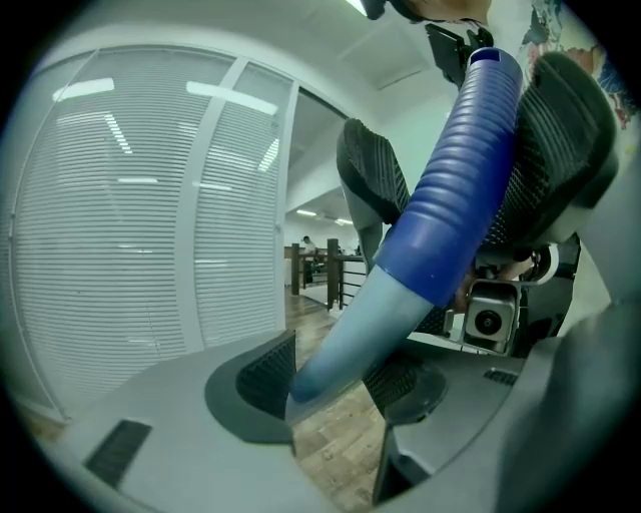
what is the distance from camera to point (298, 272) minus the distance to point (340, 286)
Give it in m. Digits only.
1.48
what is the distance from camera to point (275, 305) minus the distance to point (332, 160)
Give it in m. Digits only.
-1.90
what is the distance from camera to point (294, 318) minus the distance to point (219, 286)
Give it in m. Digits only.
1.85
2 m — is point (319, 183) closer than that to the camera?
no
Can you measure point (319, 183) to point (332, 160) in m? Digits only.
0.54
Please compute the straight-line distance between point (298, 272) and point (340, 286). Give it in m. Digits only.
1.77
